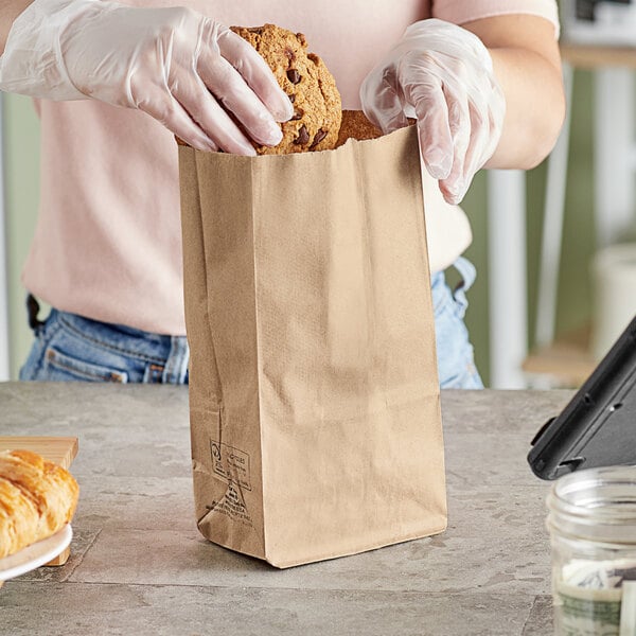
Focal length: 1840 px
[request] Need the farther of the clear plastic glove at [441, 100] and the belt loop at [176, 360] from the camera.
Options: the clear plastic glove | the belt loop
[reply] the belt loop
[request] Depth-wise, the chocolate chip cookie at [299, 89] or the blue jeans at [173, 354]: which comes first?
Options: the chocolate chip cookie | the blue jeans
[reply] the chocolate chip cookie
[request] i wonder if the chocolate chip cookie at [299, 89] is wider than 12 cm
Options: Yes | No
[reply] No
[request] need width of the kraft paper bag at [313, 352]
Options: 29.8 cm | 14.7 cm | 122.5 cm | 60.4 cm
[reply] 14.7 cm
[request] For the clear plastic glove at [441, 100], is its width over 8 cm?
Options: No | Yes
[reply] Yes
[request] The kraft paper bag at [313, 352] length?
Options: 12.1 cm | 24.6 cm
[reply] 24.6 cm
